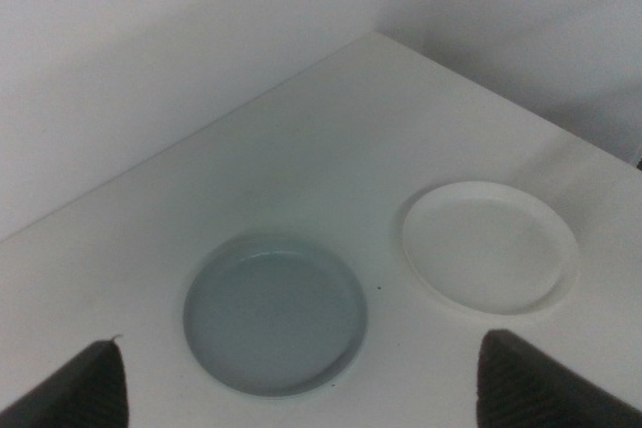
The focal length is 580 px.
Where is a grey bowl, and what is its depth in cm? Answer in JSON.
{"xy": [275, 313], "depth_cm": 59.5}
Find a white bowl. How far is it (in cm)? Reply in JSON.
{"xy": [490, 245], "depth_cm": 63.7}
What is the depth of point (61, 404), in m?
0.09
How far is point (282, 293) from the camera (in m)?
0.61
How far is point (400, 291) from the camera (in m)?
0.61
